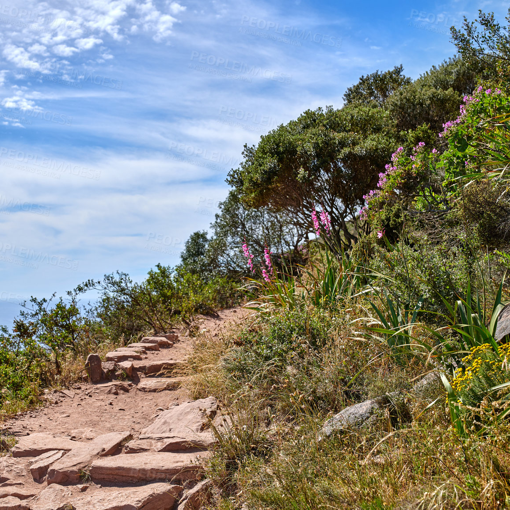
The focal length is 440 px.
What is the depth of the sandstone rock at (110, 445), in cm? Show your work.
Opposite edges: (99, 455), (128, 431)
True size ≈ 36.3 cm
Size in pixels = √((128 − 99)² + (455 − 431)²) = 38 px
Depth = focal length × true size ÷ size in pixels = 440 × 36.3 ÷ 38 = 420.3 cm
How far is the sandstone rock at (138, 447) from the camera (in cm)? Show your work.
Opposite edges: (123, 447), (153, 444)
True size ≈ 27.4 cm
Size in pixels = √((153 − 123)² + (447 − 444)²) = 30 px
Depth = focal length × true size ÷ size in pixels = 440 × 27.4 ÷ 30 = 401.9 cm
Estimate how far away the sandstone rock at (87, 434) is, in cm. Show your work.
Opposite edges: (69, 434), (101, 433)
True size ≈ 37.1 cm
Size in pixels = √((101 − 69)² + (434 − 433)²) = 32 px
Depth = focal length × true size ÷ size in pixels = 440 × 37.1 ÷ 32 = 510.1 cm
